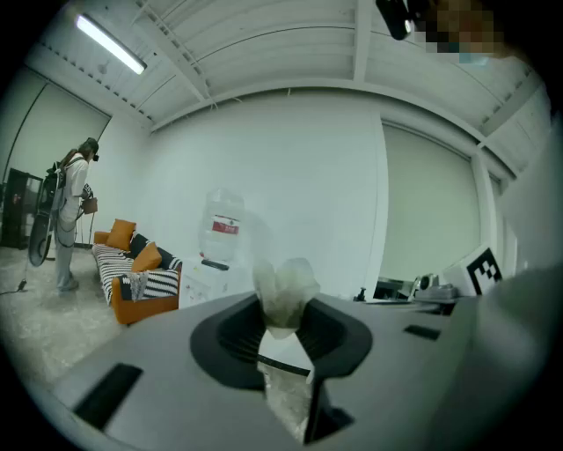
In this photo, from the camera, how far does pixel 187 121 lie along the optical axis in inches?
63.91

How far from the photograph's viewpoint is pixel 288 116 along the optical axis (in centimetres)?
113.8

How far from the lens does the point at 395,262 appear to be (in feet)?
3.30

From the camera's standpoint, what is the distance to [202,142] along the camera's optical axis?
1.38 m

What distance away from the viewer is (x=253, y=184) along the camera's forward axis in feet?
3.58

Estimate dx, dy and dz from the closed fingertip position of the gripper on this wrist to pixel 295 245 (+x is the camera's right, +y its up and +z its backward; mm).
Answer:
(86, -83, -823)

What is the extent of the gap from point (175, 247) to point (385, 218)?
197.0cm

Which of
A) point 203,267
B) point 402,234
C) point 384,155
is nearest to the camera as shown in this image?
point 203,267

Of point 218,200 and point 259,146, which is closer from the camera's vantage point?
point 218,200

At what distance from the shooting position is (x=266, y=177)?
1.07 metres

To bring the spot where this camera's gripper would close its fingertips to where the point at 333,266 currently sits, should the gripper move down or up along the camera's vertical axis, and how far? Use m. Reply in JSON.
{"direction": "down", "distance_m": 0.222}

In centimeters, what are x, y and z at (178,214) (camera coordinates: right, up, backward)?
(-117.0, 13.2, -127.5)

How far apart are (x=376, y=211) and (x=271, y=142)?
107.5cm

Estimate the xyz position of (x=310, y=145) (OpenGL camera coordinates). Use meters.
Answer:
(0.242, 0.693, -1.029)

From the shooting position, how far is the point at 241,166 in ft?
3.80

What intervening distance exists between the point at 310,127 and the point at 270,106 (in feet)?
2.10

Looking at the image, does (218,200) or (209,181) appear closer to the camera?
(218,200)

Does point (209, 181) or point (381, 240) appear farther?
point (209, 181)

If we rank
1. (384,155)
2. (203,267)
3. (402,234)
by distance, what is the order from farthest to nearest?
(402,234) → (384,155) → (203,267)

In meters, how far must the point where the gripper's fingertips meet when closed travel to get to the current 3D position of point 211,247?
0.81

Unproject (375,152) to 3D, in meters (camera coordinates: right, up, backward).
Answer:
(0.780, 0.615, -0.895)

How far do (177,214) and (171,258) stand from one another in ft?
1.62

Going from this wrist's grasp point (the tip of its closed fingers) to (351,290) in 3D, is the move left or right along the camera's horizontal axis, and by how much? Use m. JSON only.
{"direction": "right", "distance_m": 0.469}

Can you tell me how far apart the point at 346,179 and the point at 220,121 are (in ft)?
5.57

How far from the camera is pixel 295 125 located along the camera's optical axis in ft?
3.61

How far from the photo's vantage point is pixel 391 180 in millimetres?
1089

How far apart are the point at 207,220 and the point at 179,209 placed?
0.86 meters
